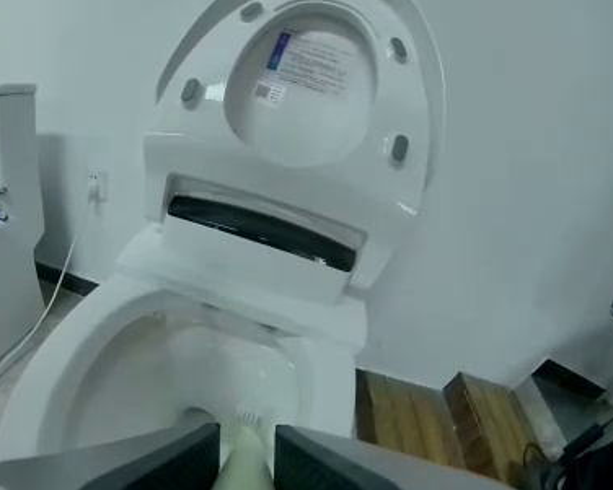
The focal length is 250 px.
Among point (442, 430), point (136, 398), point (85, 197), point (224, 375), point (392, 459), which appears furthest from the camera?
point (442, 430)

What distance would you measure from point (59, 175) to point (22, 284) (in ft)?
1.113

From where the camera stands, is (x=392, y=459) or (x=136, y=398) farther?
(x=136, y=398)

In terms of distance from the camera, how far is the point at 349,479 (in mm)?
50

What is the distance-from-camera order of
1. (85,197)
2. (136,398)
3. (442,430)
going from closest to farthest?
1. (136,398)
2. (85,197)
3. (442,430)

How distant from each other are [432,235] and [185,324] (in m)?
0.580

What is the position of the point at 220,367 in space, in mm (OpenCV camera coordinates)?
(-152, 221, 389)

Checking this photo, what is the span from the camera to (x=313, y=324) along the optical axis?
0.339 m

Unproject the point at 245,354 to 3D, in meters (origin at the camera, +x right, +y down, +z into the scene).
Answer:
(-0.107, 0.197, 0.403)

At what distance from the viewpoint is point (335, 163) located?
330mm

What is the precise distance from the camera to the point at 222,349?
0.400 metres

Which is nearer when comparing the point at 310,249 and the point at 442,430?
the point at 310,249

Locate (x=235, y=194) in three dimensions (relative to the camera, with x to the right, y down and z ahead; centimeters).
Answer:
(-10.0, -7.6, 35.3)

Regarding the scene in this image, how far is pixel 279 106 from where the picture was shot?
1.300ft

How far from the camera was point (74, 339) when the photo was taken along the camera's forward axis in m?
0.185

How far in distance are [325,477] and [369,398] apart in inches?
28.57

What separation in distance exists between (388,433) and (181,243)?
27.48 inches

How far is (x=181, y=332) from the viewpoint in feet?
1.254

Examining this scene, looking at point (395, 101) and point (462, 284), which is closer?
point (395, 101)

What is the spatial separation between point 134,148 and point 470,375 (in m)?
1.243

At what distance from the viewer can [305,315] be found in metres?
0.346

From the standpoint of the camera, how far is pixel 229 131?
1.036 ft

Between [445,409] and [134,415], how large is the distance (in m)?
0.933
